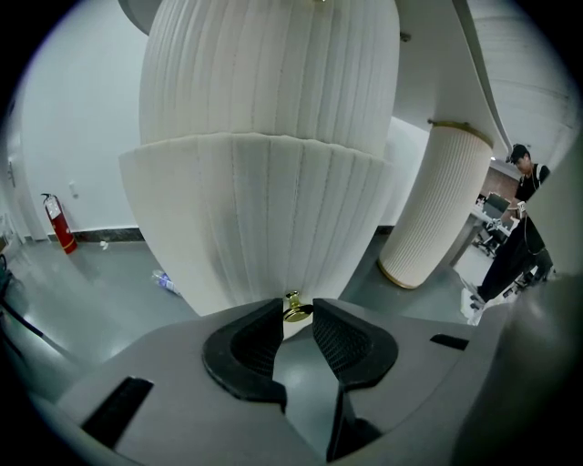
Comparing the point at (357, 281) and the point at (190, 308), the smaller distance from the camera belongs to the point at (190, 308).
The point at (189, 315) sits 35.3 cm from the camera.
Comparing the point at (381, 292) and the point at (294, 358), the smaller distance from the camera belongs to the point at (294, 358).
